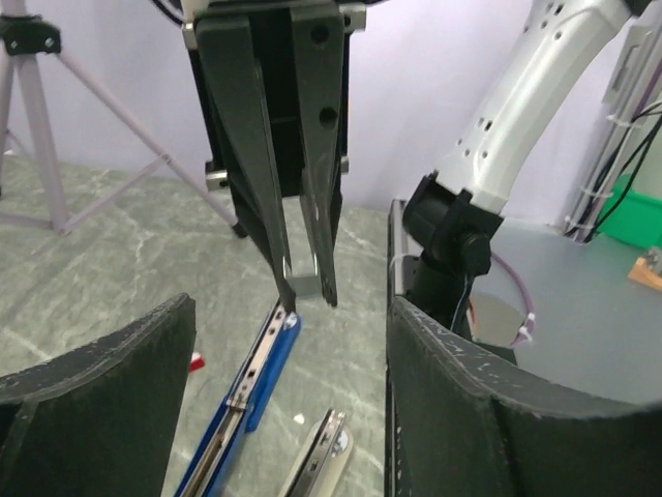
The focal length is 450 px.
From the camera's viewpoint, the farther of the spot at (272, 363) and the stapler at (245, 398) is the spot at (272, 363).
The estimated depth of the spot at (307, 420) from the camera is 38cm.
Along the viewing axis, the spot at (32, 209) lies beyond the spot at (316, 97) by 42cm.
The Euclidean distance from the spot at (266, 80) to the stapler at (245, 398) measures 25cm.
